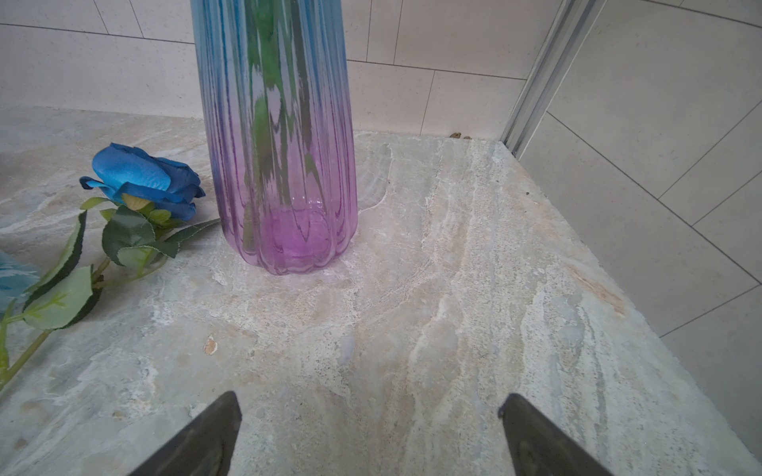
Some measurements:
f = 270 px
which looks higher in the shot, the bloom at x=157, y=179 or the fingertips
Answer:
The bloom at x=157, y=179 is higher in the shot.
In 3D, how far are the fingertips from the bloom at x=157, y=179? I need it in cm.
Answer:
Distance is 21.5 cm.
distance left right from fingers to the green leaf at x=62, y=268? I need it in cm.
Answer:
For the green leaf at x=62, y=268: 20.9 cm left.
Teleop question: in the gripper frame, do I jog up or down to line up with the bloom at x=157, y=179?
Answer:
Move up.
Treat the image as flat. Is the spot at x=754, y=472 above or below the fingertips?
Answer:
The spot at x=754, y=472 appears below the fingertips in the image.
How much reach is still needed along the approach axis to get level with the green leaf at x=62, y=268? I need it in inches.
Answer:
3.5 in from the fingertips.
